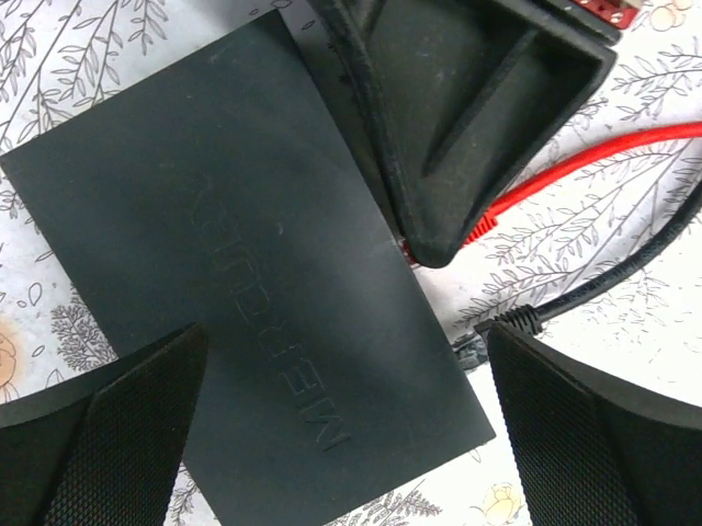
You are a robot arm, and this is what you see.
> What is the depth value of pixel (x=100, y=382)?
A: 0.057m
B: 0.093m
B
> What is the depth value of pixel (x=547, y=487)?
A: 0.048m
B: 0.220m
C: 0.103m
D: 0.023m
C
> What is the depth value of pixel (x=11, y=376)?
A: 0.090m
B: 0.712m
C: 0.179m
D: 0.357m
C
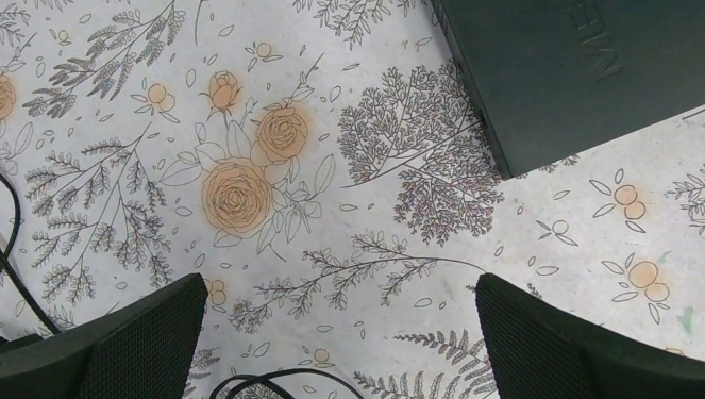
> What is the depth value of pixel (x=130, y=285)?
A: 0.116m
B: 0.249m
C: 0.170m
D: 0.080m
B
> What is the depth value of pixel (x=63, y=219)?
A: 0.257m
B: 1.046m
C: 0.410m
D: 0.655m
A
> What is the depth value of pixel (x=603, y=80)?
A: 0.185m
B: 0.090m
A
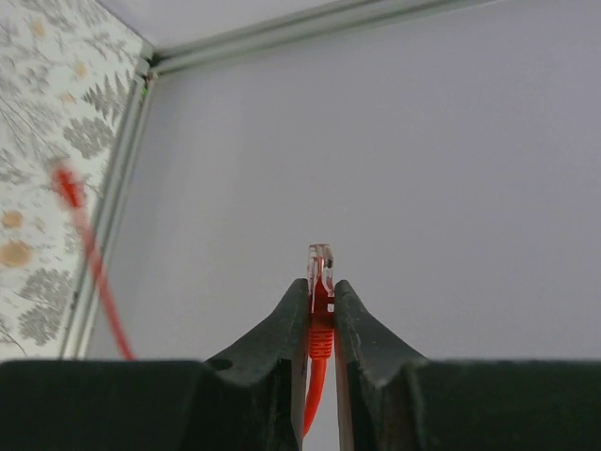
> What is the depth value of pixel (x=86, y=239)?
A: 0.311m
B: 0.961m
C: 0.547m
C
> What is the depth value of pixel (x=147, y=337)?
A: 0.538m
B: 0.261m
A
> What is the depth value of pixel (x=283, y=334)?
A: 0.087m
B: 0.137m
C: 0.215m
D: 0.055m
A
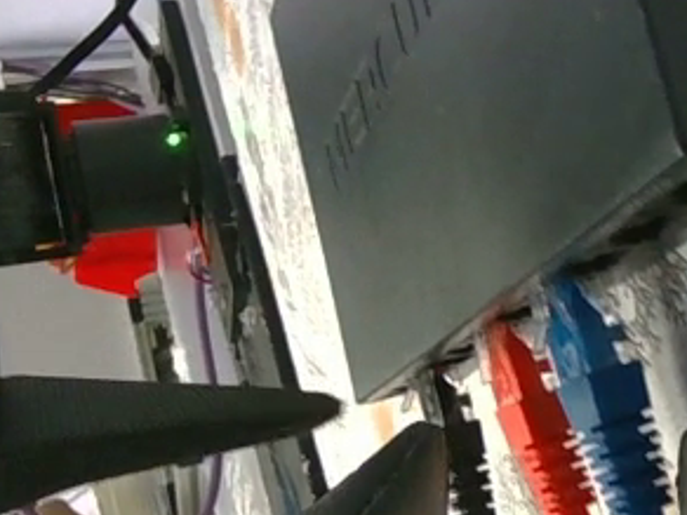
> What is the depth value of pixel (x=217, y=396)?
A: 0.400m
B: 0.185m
B
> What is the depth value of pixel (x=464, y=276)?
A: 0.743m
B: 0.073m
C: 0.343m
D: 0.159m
D
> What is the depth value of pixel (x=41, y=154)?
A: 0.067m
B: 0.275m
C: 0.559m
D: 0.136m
C
